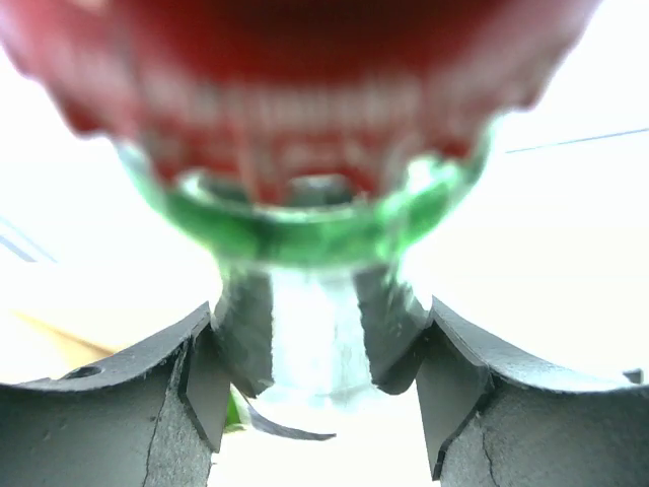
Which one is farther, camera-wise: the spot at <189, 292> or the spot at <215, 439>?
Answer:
spot at <189, 292>
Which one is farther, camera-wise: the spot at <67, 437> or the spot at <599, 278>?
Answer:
spot at <599, 278>
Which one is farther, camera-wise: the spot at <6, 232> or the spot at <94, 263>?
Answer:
spot at <94, 263>
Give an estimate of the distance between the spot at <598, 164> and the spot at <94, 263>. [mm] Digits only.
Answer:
725
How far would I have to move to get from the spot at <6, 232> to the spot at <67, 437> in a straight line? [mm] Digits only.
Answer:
637
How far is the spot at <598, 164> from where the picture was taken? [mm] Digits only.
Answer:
455
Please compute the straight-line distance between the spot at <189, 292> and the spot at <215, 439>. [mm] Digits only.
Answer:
302
